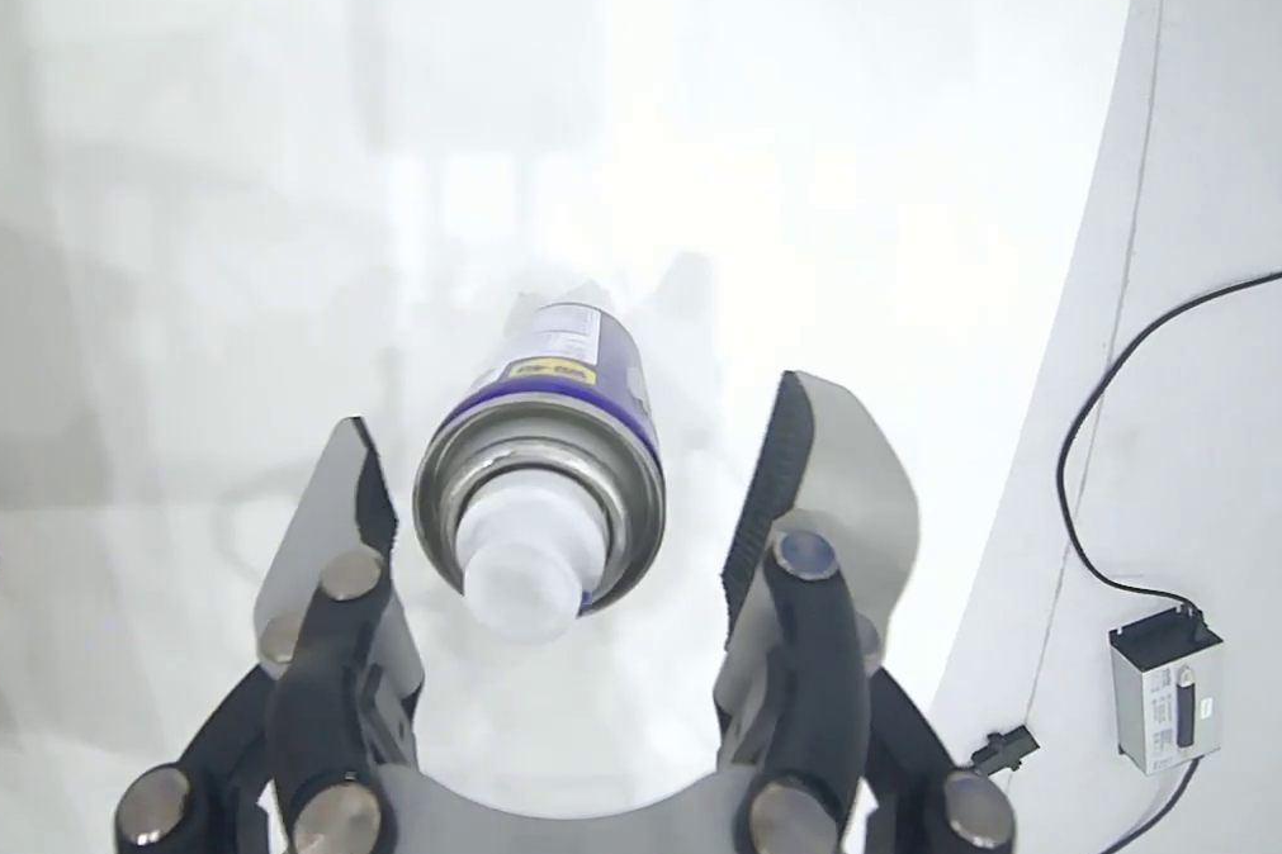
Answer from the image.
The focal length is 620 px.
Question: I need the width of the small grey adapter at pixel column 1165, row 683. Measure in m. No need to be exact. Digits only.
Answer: 0.14

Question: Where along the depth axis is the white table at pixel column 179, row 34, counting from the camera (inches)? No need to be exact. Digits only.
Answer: 6

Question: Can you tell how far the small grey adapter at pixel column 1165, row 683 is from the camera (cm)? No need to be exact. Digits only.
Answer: 78

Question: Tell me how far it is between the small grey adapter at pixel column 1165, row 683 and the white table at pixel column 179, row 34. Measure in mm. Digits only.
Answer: 1209

